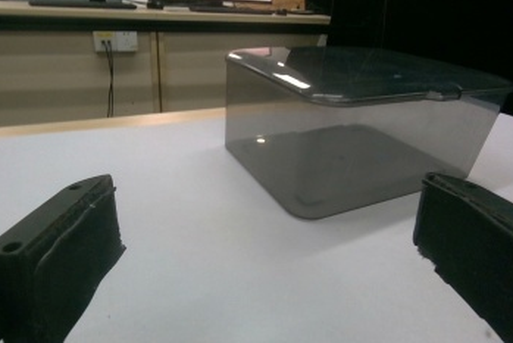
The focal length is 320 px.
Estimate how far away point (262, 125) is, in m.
0.28
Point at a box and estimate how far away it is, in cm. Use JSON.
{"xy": [354, 128], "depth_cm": 22.5}
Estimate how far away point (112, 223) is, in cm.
8.6
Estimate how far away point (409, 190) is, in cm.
29.4
